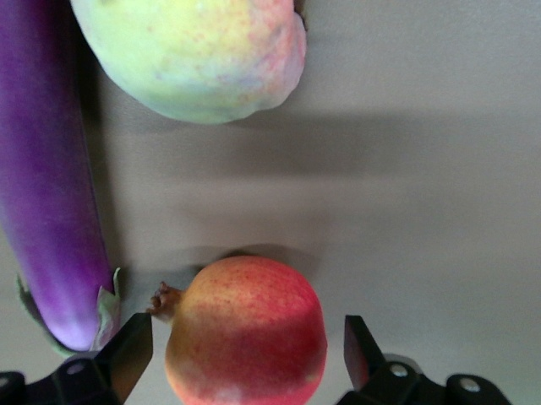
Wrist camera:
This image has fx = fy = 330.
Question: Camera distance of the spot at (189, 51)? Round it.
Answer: 9 cm

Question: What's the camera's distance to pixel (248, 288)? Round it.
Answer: 14 cm

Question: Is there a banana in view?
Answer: No, there isn't.

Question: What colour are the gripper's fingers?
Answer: The gripper's fingers are black.

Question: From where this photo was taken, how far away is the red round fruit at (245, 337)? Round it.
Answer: 13 cm

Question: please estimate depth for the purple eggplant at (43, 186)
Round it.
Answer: 13 cm

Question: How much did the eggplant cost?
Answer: I can't tell its price from the photo.

